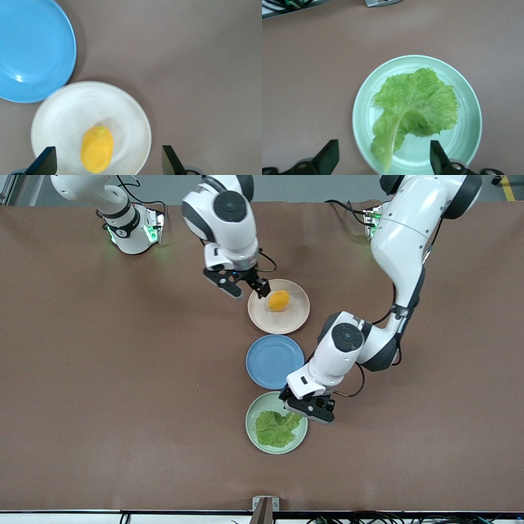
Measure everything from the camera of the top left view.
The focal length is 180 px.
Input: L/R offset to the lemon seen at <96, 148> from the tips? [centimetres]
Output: 2.9 to the left
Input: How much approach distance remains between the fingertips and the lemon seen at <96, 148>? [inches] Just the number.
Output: 5.1
